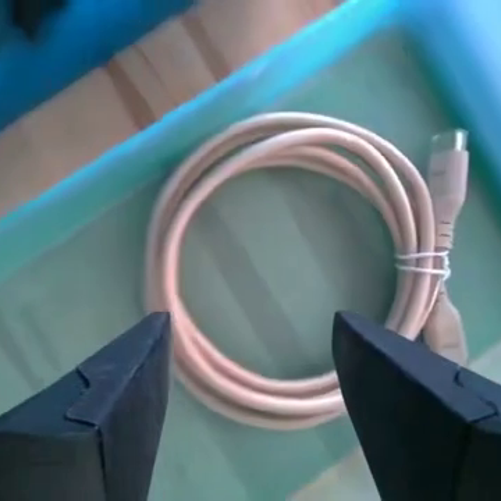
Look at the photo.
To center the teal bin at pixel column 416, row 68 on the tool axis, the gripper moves 87 mm to the right and 62 mm up.
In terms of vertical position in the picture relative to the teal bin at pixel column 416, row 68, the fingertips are further down.
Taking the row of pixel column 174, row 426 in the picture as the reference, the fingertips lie above it.
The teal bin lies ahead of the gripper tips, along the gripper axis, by 141 mm.
